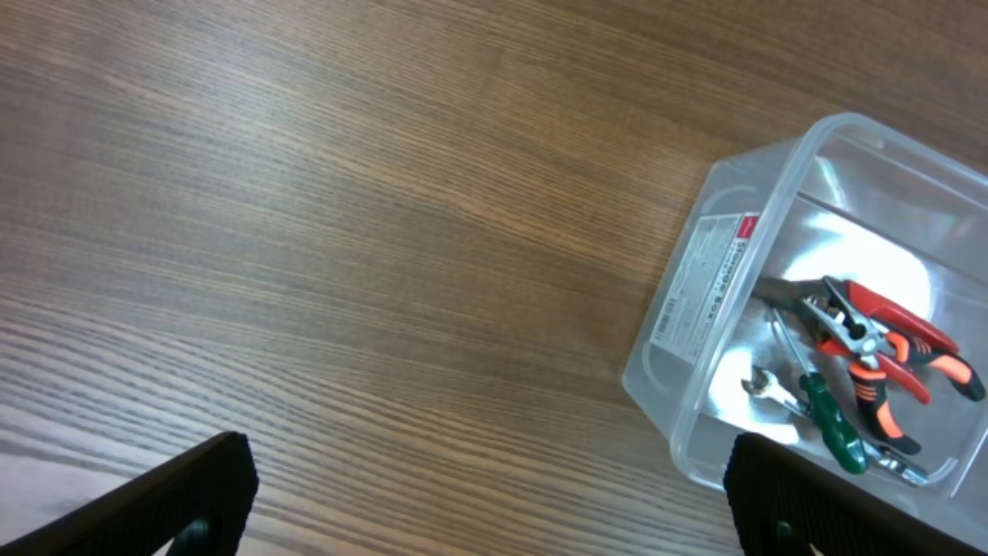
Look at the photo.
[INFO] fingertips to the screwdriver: 0.338 m
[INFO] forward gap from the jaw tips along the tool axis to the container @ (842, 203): 0.254 m
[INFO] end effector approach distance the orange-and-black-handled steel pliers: 0.209 m
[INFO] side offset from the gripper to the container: 0.234 m to the right
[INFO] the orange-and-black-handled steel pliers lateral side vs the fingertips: Right
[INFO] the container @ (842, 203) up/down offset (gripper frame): 0.029 m down
